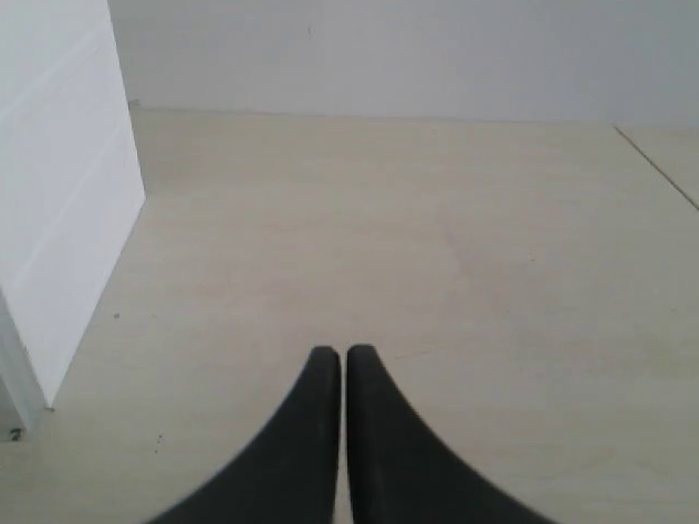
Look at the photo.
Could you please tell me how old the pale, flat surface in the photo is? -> I'm afraid the age of the pale surface can't be told from the photo.
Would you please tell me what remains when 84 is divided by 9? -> The remainder is 3.
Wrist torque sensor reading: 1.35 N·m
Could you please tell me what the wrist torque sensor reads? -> The wrist torque sensor reads 1.35 N·m.
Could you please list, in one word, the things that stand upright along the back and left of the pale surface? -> Walls
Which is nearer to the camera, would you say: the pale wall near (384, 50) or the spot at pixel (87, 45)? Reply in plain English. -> The nearer to the camera, of the pale wall near (384, 50) and the spot at pixel (87, 45), is the spot at pixel (87, 45).
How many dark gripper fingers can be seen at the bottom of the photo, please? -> There are two dark gripper fingers.
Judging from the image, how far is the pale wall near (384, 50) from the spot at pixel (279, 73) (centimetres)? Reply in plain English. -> The distance from the pale wall near (384, 50) to the spot at pixel (279, 73) is 12.7 cm.
